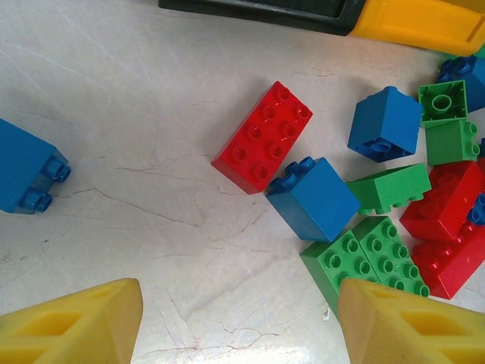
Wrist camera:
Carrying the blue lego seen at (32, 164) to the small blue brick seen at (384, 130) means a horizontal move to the right in the frame.
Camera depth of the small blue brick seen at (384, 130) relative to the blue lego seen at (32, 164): farther.
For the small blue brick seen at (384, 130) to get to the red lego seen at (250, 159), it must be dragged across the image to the left.
